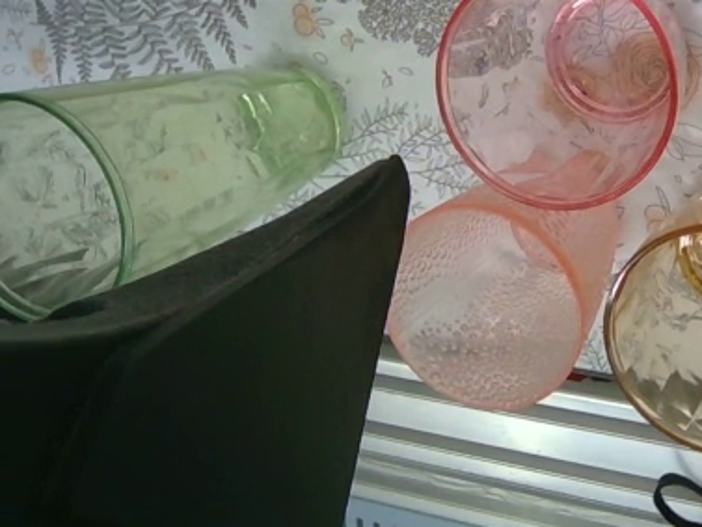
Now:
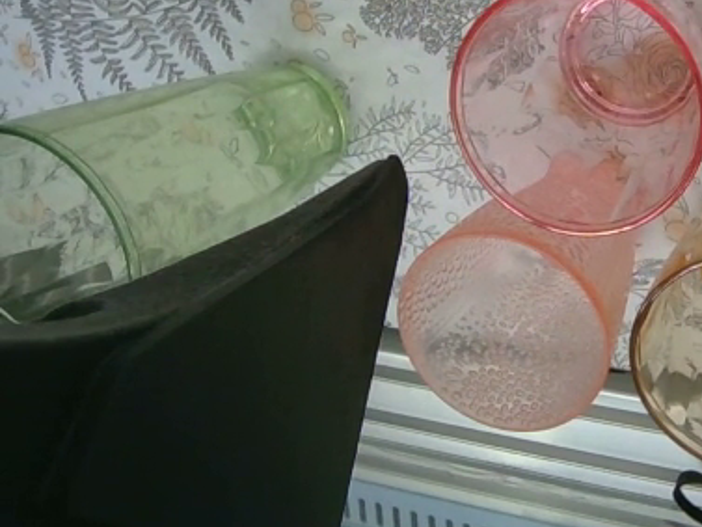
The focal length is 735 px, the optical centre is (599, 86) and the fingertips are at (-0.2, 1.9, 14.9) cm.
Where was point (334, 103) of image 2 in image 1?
[330, 103]
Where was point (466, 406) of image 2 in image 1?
[444, 386]
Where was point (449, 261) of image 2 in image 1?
[434, 246]
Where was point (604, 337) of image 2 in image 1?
[579, 316]
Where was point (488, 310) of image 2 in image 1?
[472, 300]
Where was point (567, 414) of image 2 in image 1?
[541, 392]
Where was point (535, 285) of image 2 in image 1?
[519, 282]
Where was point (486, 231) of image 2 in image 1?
[469, 209]
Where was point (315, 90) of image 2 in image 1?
[312, 90]
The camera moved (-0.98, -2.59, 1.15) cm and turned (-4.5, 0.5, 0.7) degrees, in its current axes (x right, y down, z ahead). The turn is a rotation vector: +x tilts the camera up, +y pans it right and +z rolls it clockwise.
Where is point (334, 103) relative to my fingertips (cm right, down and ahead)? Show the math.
Match in image 1: (330, 103)
Lens distortion: small
Corrected for the turn = (330, 103) rotated by (4.5, -0.5, -0.7) degrees = (322, 49)
Shift in y = 49 - 103 = -54 px
Pixels from centre = 49 - 86 = -37 px
Depth = (focal length * move down - pixels from centre * move ahead) / shift = (735 * (-2.59) - (-37) * 1.15) / (-54) = (-1903.65 - (-42.55)) / (-54) = -1861.1 / (-54) = 34.5 cm
Right of the camera = (x - centre x) * depth / focal length = (334 - 599) * 34.5 / 735 = -12.4 cm
Down from the camera = (y - centre y) * depth / focal length = (103 - 86) * 34.5 / 735 = 0.8 cm
From the fingertips = (right, down, depth) - fingertips = (-12.4, 0.8, 34.5) - (-0.2, 1.9, 14.9) = (-12.2, -1.1, 19.6) cm
Would the fingertips close on that exact spot? no
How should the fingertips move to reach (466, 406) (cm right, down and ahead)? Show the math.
Match in image 1: (444, 386)
Lens distortion: small
Corrected for the turn = (444, 386) rotated by (4.5, -0.5, -0.7) degrees = (445, 323)
Shift in y = 323 - 406 = -83 px
Pixels from centre = 323 - 86 = 237 px
Depth = (focal length * move down - pixels from centre * move ahead) / shift = (735 * (-2.59) - 237 * 1.15) / (-83) = (-1903.65 - 272.55) / (-83) = -2176.2 / (-83) = 26.2 cm
Right of the camera ≈ -4.8 cm
Down from the camera ≈ 11.5 cm
From the fingertips = (right, down, depth) - fingertips = (-4.8, 11.5, 26.2) - (-0.2, 1.9, 14.9) = (-4.6, 9.6, 11.3) cm
Would the fingertips close on that exact spot? no
